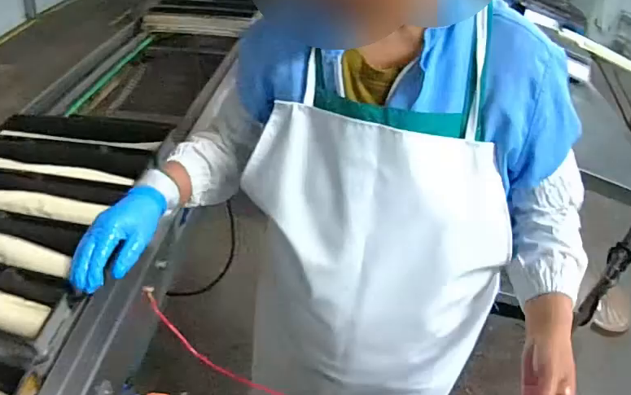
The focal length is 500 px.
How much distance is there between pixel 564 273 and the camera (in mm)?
580

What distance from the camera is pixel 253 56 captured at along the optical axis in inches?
25.35

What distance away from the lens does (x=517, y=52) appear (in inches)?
20.69

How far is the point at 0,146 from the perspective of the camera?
83.2 cm

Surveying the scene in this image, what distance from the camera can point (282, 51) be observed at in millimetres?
603

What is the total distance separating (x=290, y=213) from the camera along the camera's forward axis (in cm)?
61.1

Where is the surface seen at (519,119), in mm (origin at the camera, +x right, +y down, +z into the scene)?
(233, -93, 532)

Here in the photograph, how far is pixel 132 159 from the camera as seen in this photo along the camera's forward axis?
862 mm

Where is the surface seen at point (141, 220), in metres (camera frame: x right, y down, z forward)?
(-0.222, 0.027, 0.618)

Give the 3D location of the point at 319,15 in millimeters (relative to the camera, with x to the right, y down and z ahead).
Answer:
(13, -210, 555)

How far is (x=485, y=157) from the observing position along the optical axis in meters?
0.54

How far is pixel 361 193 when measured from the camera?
563 mm

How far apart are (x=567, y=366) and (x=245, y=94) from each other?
0.53 m
